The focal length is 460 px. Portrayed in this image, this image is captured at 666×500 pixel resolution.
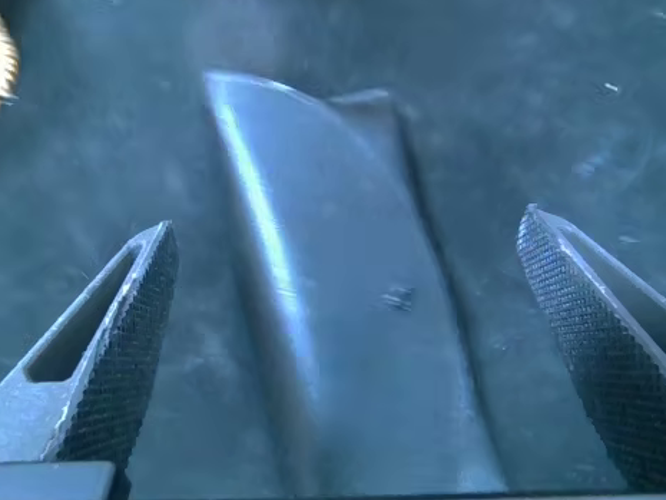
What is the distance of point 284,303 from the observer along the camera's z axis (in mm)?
135

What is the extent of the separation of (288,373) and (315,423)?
1.7 cm

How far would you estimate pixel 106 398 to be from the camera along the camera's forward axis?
0.078m

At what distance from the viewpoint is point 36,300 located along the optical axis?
0.168m

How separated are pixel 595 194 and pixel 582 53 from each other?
0.059 metres

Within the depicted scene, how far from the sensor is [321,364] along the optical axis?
0.133 metres

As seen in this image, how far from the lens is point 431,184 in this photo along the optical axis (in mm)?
183

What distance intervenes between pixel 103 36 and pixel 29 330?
0.124 m

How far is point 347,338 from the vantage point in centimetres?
13.7

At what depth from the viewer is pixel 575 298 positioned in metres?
0.098

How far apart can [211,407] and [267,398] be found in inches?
0.79

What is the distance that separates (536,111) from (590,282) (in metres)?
0.122

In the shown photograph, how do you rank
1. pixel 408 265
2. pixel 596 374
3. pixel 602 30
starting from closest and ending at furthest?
1. pixel 596 374
2. pixel 408 265
3. pixel 602 30

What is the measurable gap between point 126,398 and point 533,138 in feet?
0.577

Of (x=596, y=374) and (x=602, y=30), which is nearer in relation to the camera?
(x=596, y=374)

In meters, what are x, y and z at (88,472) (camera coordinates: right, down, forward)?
(-0.032, 0.029, 0.058)

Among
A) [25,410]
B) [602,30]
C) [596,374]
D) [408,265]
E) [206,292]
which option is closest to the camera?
[25,410]

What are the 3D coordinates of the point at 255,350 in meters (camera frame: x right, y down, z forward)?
(-0.028, 0.036, 0.168)

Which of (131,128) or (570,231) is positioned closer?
(570,231)

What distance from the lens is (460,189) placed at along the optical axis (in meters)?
0.183

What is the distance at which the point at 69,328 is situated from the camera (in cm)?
8.1

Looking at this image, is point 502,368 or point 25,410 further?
point 502,368

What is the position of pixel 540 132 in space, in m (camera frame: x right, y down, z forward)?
(0.084, -0.048, 0.192)
